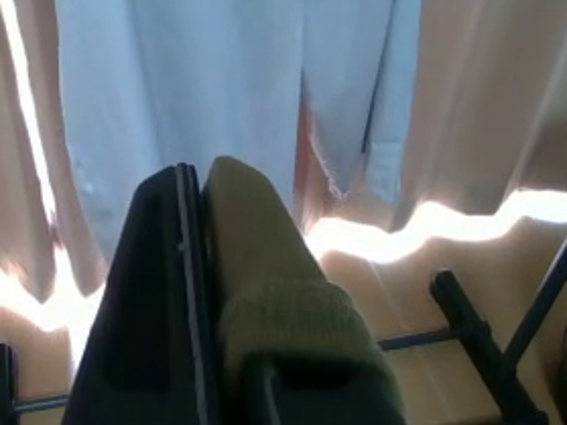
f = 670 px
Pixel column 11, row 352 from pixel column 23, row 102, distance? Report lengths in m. Roughly 0.41 metres
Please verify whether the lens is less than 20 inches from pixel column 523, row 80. No
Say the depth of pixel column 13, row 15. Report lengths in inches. Roughly 29 inches
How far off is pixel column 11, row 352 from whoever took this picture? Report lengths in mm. Roughly 982 millimetres
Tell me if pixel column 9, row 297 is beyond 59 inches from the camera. No
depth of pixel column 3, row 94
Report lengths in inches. Roughly 31 inches
